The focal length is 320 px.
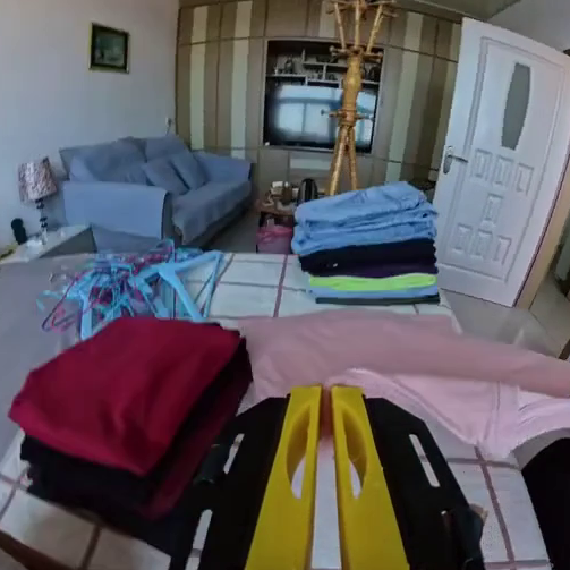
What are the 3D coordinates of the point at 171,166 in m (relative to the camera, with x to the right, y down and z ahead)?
(-1.354, -1.506, 3.790)

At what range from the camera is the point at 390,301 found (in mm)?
1143

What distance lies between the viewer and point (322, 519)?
16.73 inches

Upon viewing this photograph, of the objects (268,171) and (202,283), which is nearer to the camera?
(202,283)

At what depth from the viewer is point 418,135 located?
432.1 cm

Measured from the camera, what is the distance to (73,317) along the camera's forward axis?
903 mm

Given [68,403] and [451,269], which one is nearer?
[68,403]

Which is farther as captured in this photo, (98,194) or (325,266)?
(98,194)

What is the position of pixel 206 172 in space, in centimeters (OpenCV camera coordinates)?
(-106.5, -158.7, 439.1)

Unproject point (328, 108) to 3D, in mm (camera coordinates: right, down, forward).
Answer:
(531, -2514, 4272)

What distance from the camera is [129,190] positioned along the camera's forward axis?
2.335 m

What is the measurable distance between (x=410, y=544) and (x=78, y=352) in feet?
2.194

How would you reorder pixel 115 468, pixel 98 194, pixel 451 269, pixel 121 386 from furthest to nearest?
pixel 451 269
pixel 98 194
pixel 121 386
pixel 115 468

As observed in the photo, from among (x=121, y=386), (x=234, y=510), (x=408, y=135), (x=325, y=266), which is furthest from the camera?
(x=408, y=135)

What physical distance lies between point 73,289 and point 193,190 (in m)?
3.052

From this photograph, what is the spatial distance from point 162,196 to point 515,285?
11.049 ft

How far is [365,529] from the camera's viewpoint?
56 millimetres

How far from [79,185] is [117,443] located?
2.713 meters

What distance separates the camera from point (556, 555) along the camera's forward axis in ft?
1.176

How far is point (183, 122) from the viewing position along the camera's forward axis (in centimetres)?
462.1

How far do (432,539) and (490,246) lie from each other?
3.420 m

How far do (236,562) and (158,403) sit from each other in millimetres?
460

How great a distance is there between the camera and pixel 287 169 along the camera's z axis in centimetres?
475.2
